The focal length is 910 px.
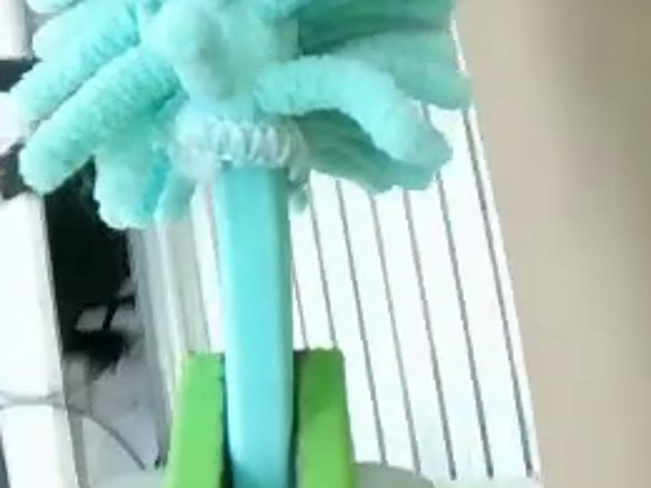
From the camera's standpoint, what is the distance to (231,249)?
0.397 ft

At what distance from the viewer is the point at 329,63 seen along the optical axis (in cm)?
11.0

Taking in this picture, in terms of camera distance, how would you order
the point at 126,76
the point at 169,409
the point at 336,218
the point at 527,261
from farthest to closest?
the point at 169,409 → the point at 336,218 → the point at 527,261 → the point at 126,76

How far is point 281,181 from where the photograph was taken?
0.396 feet

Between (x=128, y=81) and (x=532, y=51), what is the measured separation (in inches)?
10.53

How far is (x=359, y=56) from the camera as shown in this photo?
0.380 feet

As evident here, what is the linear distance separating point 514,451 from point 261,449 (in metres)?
0.277

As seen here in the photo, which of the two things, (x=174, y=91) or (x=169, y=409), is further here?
(x=169, y=409)

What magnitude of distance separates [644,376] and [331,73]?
0.259 m

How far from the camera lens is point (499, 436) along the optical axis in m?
0.383

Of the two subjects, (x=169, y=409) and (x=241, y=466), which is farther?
(x=169, y=409)

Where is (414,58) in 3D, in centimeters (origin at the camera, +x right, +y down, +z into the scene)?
(1.2, -2.4, 11.7)

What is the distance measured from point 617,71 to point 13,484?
70.3 cm

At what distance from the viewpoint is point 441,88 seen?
11.9 centimetres

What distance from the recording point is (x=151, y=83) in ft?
0.383

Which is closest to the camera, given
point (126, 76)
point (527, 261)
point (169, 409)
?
point (126, 76)

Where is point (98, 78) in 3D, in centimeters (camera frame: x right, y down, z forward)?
(-3.1, -2.2, 11.8)

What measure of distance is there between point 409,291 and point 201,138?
0.311 metres

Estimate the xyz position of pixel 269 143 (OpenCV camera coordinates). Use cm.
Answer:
(-0.7, -1.3, 11.7)

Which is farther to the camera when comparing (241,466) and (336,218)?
(336,218)

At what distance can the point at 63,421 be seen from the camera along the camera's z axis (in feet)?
2.523

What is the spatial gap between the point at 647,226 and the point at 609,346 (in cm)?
4.9

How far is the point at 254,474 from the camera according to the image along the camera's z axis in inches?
4.78
